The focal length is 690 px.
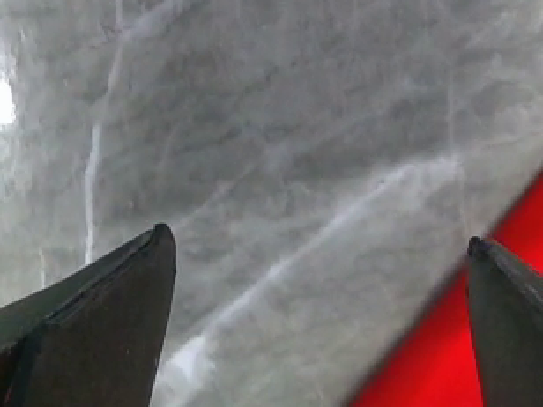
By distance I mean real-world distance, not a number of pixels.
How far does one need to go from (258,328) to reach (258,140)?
0.190 ft

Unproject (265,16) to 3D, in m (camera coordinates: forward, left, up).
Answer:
(0.151, 0.001, 0.041)

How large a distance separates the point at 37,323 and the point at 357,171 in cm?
9.8

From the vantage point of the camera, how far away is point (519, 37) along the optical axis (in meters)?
0.165

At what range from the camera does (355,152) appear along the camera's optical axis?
0.567 feet

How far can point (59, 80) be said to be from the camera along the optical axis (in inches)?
5.92

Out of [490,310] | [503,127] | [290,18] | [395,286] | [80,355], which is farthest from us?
[395,286]

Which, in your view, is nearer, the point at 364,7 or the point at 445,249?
the point at 364,7

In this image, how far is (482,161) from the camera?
18.1cm

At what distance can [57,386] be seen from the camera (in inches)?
3.81

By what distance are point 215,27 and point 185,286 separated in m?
0.069

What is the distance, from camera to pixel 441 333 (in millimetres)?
202

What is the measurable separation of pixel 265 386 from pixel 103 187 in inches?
3.18

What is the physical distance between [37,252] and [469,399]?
137mm

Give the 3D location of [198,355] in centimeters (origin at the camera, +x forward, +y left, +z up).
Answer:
(19.6, 2.0, -4.2)

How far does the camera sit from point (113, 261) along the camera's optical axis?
0.421 feet

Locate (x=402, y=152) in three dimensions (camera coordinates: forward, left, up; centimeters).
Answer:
(17.5, -3.4, 1.3)

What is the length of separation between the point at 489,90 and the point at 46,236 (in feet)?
0.374

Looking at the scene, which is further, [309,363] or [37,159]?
[309,363]

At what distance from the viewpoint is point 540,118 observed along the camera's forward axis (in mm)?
178

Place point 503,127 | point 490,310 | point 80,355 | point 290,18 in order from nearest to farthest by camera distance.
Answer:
point 80,355, point 490,310, point 290,18, point 503,127

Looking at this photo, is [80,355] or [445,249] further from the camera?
[445,249]

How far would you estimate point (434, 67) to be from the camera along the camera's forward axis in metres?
0.164
